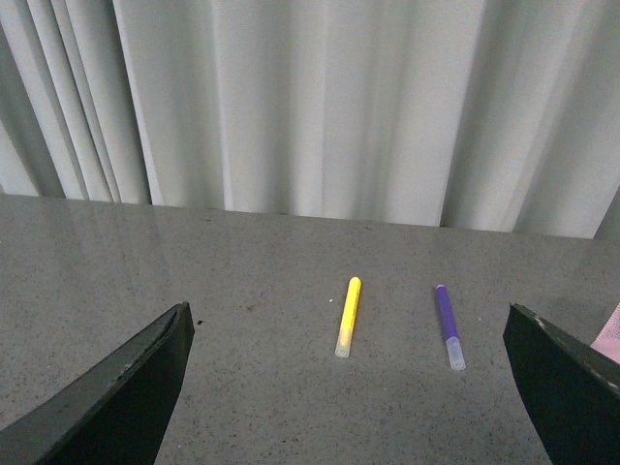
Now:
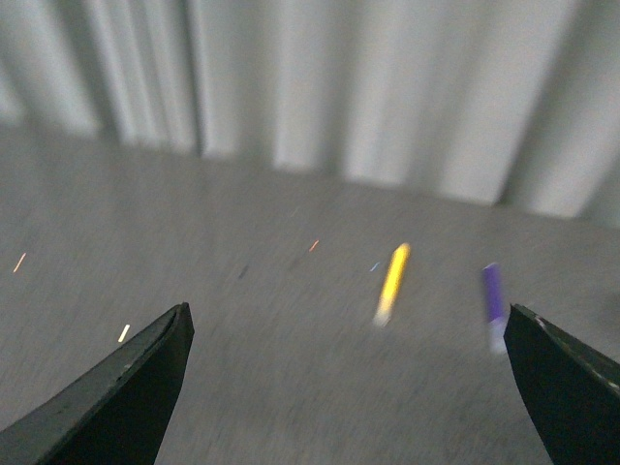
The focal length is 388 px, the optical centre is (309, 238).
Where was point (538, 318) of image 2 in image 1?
on the gripper
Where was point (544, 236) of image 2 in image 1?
[486, 252]
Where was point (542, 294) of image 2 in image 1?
[491, 307]
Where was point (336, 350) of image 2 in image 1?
[299, 390]
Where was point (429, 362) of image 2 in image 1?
[393, 389]
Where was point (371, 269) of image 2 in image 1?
[327, 304]
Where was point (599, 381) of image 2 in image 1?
on the gripper
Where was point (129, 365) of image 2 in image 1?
on the gripper
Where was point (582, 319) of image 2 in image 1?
hidden
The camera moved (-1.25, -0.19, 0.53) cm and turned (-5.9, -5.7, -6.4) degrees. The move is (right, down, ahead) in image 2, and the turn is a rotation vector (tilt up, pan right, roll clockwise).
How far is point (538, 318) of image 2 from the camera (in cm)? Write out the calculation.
In image 1: it moves with the camera, so can't triangulate
Estimated depth ~ 9.2 cm
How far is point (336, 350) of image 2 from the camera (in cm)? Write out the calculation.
In image 1: (299, 390)
Lens distortion: small
Without the rotation = (299, 390) rotated by (5.9, 5.7, 6.4) degrees = (323, 346)
Parallax in x = 323 - 336 = -13 px
Pixels from centre = 323 - 309 = 14 px
Depth = (focal length * move right - pixels from centre * move ahead) / parallax = (388 * (-1.25) - 14 * 0.53) / (-13) = (-485 - 7.42) / (-13) = -492.42 / (-13) = 37.9 cm
